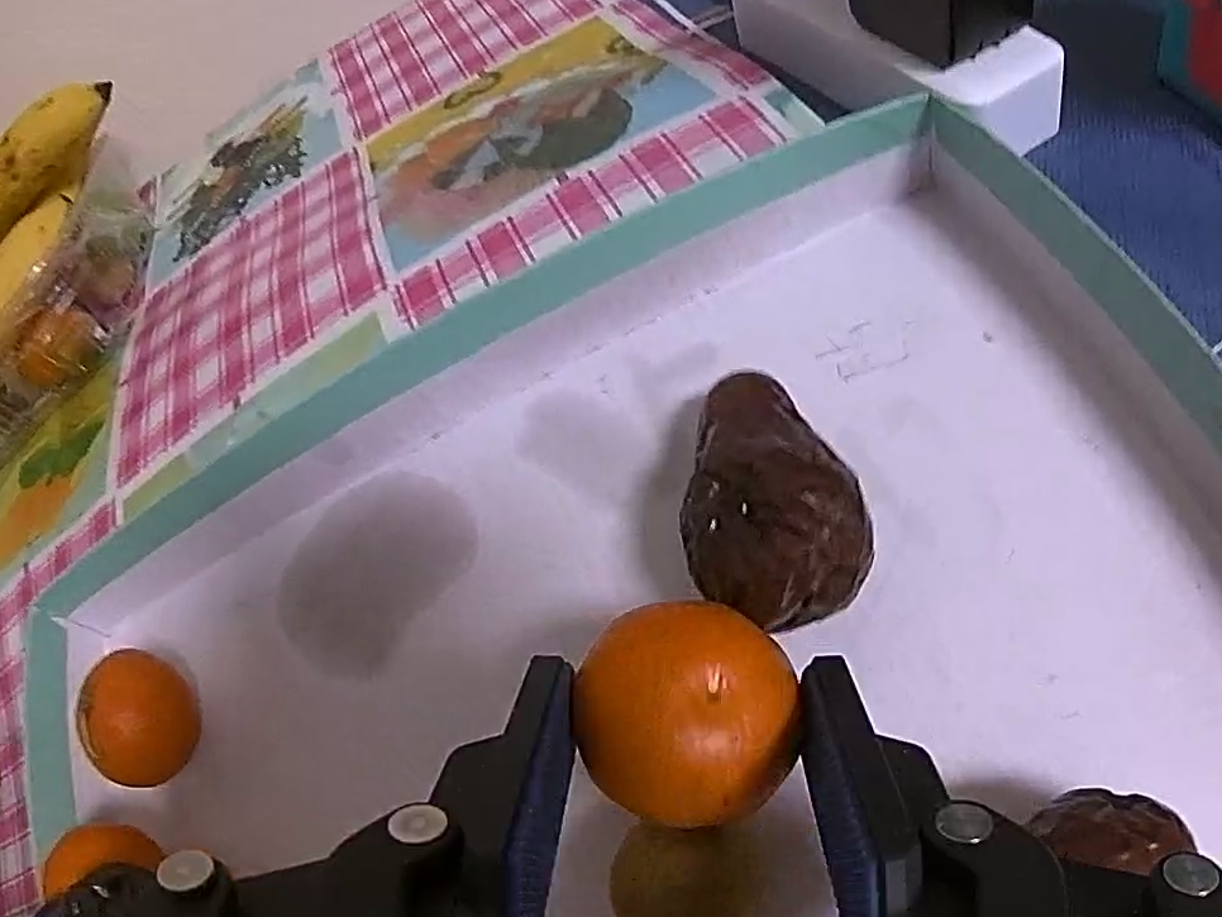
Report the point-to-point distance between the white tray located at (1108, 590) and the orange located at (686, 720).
8.7 cm

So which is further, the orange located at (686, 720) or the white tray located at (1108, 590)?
the white tray

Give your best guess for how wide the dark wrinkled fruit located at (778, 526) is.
3.0 cm

